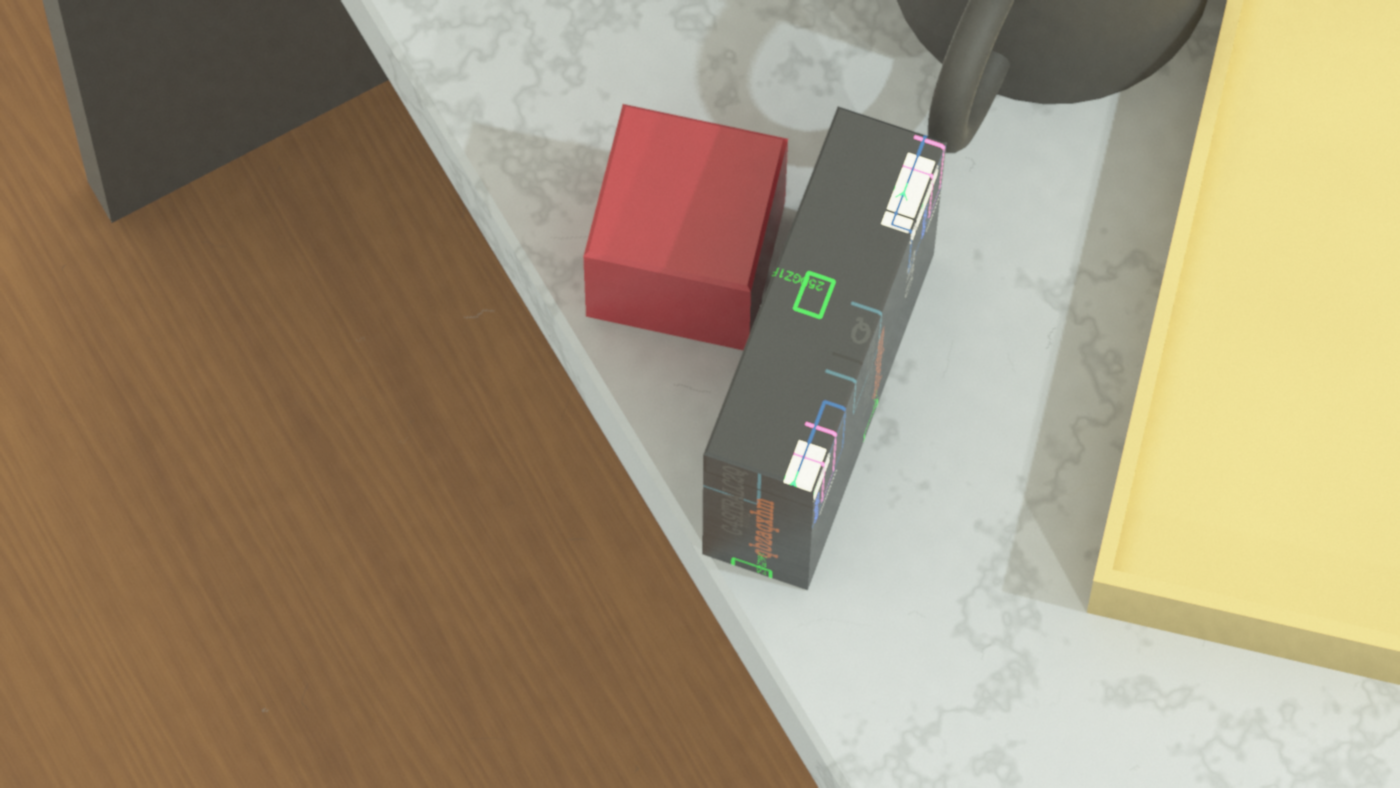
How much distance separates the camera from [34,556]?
2108mm

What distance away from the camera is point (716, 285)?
1386 millimetres

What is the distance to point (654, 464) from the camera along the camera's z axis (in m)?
1.413

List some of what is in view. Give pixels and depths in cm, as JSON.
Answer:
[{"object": "cube", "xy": [685, 227], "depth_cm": 139.0}]

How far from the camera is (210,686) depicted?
2.090 meters

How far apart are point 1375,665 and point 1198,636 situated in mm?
45

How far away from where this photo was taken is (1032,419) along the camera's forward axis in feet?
4.651

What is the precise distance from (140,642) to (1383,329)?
781 mm

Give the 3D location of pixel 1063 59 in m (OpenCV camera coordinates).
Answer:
(0.092, -0.085, 1.423)

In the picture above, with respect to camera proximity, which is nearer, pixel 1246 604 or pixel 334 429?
pixel 1246 604

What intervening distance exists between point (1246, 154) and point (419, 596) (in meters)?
0.719

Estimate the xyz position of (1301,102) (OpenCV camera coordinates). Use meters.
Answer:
(0.155, -0.075, 1.446)

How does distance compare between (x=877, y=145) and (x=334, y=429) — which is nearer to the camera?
(x=877, y=145)

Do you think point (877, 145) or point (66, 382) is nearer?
point (877, 145)

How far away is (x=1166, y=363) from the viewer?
142.0 cm

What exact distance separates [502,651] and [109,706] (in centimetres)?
14.7

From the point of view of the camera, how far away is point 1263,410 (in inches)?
55.72

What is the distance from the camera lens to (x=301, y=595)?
210.3 centimetres
